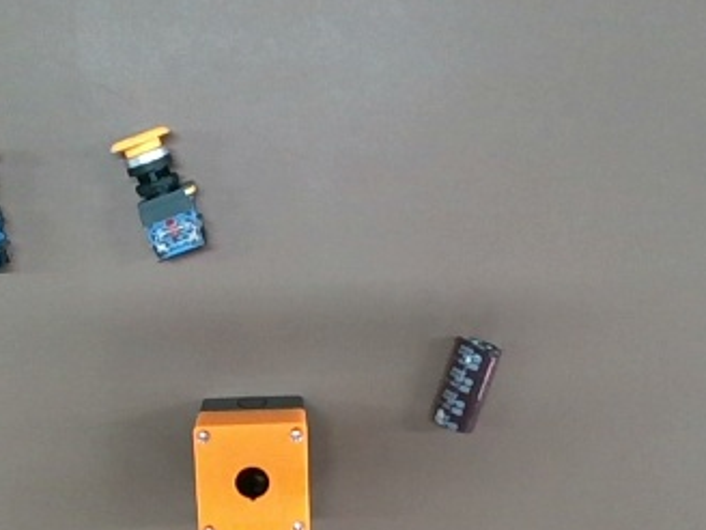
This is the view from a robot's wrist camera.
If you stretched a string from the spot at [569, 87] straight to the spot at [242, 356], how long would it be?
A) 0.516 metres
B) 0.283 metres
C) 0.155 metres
B)

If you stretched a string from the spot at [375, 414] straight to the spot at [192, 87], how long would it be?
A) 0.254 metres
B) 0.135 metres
A)

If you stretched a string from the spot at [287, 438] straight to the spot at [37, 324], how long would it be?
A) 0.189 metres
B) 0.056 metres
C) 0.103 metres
A)

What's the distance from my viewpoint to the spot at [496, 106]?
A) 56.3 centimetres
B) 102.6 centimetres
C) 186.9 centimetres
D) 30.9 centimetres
A)

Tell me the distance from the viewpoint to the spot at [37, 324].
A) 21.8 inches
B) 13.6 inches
A)

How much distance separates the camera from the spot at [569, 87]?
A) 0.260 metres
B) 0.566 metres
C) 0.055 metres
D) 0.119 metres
B)

